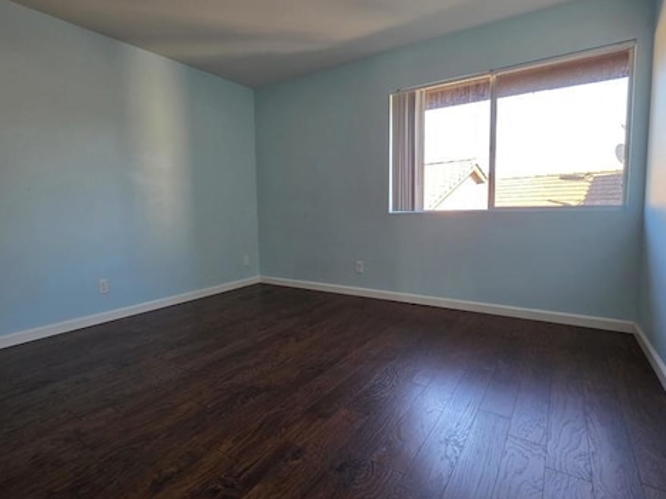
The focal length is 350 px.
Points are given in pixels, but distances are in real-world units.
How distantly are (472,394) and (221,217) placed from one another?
328cm

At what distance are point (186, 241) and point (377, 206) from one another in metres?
2.14

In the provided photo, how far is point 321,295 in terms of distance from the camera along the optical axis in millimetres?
4022

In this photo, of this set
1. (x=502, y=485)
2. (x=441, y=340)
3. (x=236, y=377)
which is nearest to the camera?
(x=502, y=485)

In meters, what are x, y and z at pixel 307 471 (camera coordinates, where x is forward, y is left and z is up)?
(1.33, 0.11, -0.84)

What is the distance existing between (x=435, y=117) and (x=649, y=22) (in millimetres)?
1563

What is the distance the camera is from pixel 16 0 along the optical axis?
2.32 metres

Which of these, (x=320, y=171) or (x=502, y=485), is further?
(x=320, y=171)

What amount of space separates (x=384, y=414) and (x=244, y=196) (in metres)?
3.42

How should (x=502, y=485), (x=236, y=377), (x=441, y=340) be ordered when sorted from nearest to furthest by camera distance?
1. (x=502, y=485)
2. (x=236, y=377)
3. (x=441, y=340)

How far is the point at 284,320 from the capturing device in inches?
123

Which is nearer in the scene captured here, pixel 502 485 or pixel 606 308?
pixel 502 485

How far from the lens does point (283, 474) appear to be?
1.31 metres

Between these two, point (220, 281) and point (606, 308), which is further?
point (220, 281)

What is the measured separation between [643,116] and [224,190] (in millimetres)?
3853

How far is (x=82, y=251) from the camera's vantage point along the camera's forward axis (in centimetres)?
286

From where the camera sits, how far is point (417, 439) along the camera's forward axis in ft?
5.07

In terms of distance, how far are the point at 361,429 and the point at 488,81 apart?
311cm

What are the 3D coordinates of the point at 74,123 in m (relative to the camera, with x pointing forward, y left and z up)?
(2.75, 2.20, 1.07)

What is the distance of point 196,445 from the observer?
146 cm

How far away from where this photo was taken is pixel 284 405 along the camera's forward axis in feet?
5.79

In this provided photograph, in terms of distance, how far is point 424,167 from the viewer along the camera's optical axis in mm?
3721

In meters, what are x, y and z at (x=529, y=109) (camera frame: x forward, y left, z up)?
(3.12, -1.65, 1.21)
